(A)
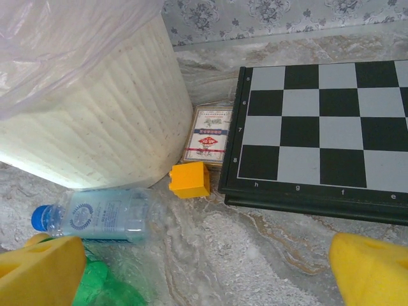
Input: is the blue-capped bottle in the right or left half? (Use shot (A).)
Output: left
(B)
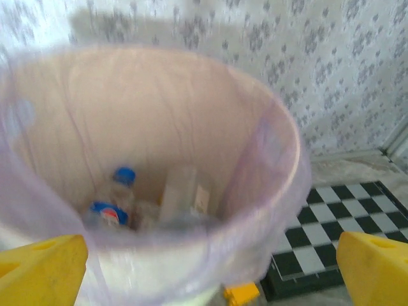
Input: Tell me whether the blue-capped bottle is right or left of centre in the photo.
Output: left
